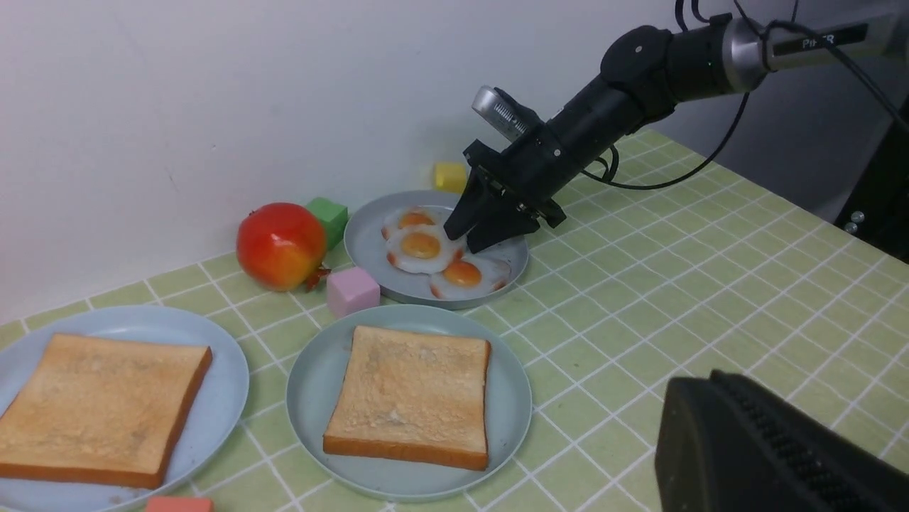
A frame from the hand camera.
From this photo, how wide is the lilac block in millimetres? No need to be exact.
45

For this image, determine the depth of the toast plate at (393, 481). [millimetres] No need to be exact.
456

